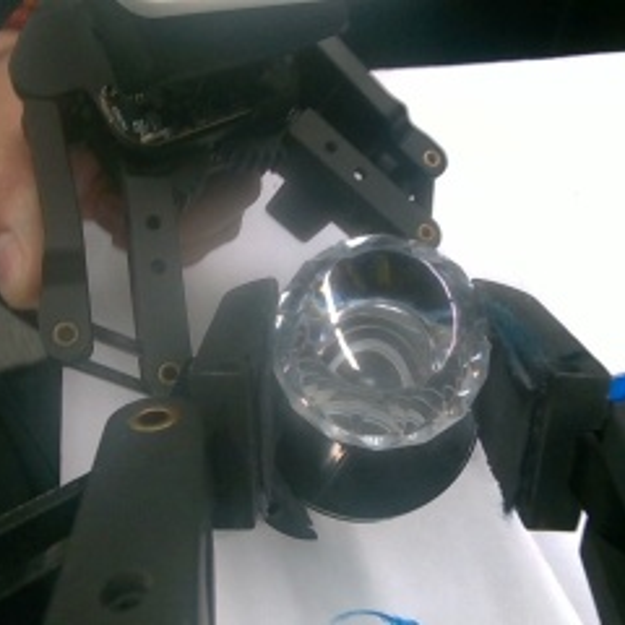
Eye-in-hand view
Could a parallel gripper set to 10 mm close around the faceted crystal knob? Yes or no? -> No
